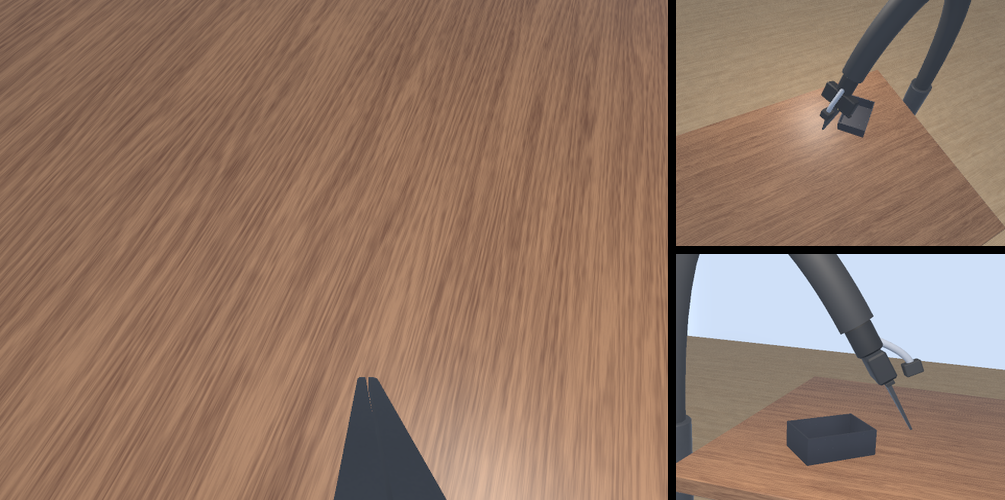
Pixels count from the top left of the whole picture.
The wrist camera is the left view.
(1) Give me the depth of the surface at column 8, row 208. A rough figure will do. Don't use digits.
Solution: six inches
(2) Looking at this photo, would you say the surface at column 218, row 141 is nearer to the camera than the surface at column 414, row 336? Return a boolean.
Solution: false
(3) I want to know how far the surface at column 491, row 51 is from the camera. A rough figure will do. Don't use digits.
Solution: ten inches
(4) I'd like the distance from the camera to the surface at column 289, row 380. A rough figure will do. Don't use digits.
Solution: six inches
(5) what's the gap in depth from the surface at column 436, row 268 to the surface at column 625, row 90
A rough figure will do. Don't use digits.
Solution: three inches
